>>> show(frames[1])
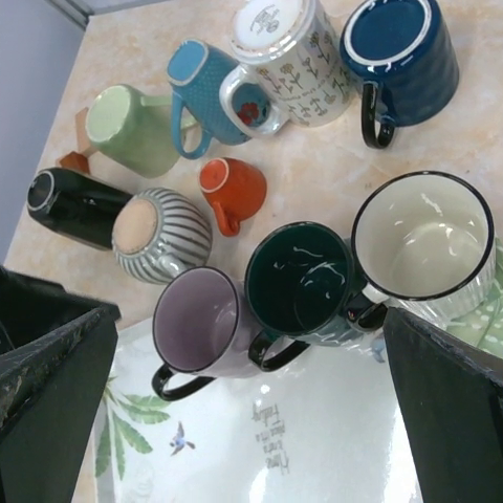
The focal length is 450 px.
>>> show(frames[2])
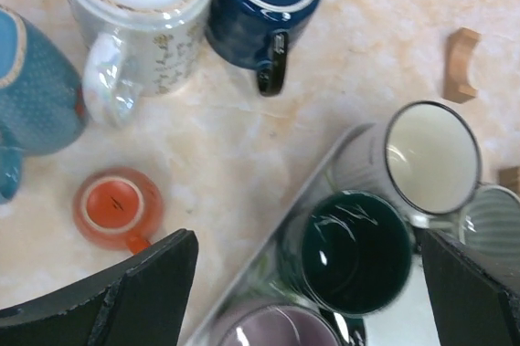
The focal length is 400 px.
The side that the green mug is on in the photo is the right.
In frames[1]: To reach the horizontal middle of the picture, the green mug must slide right.
